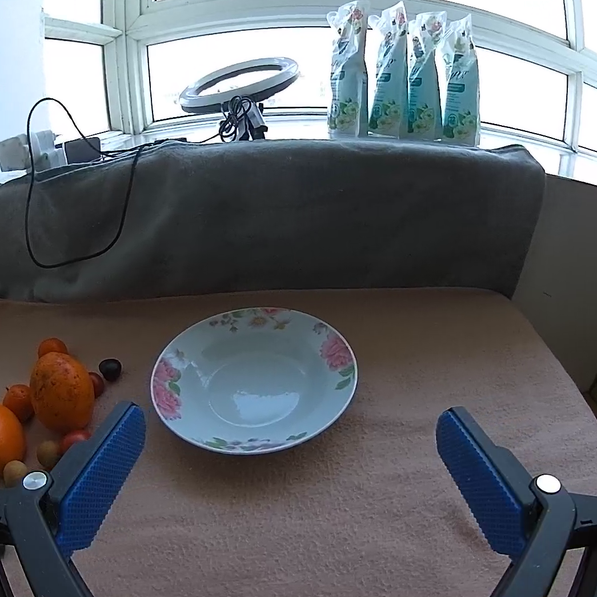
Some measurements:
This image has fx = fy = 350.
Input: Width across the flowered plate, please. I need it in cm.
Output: 18
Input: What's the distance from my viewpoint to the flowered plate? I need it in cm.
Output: 32
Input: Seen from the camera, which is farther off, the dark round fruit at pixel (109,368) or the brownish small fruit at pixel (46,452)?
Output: dark round fruit
